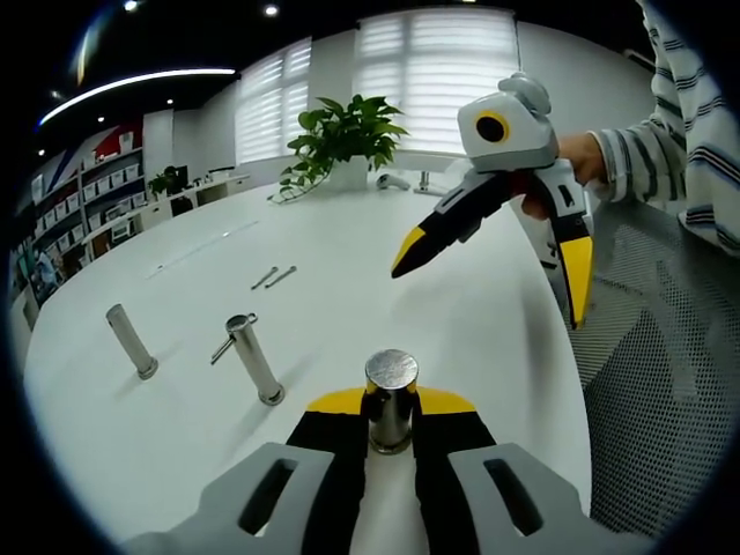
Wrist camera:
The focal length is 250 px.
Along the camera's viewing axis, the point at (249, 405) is 13 cm out.
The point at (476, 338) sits 19 cm from the camera.
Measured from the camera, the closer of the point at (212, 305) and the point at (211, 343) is the point at (211, 343).
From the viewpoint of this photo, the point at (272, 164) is 292 cm away.
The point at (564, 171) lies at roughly 13 cm from the camera.
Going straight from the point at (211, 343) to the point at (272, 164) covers 357 cm.
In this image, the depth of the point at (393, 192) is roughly 81 cm.
